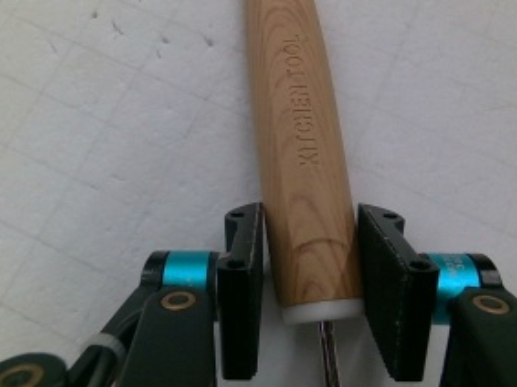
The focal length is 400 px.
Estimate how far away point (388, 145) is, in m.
0.12
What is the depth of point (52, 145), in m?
0.12
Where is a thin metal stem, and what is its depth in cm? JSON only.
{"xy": [324, 325], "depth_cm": 8.6}
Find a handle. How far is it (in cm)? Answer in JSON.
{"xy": [305, 187], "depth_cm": 9.7}
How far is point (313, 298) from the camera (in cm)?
9.1
